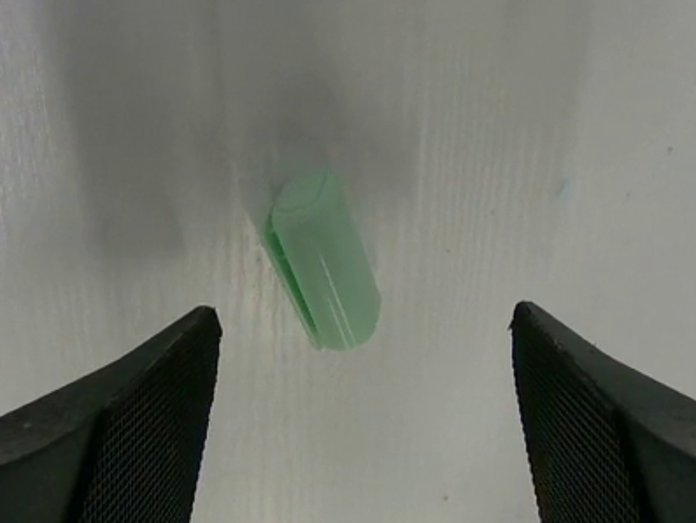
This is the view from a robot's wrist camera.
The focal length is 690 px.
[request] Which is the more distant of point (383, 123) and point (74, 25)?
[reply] point (383, 123)
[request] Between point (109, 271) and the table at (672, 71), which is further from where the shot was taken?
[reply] the table at (672, 71)
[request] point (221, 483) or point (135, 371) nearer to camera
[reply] point (135, 371)
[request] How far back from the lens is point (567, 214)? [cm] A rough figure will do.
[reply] 20cm
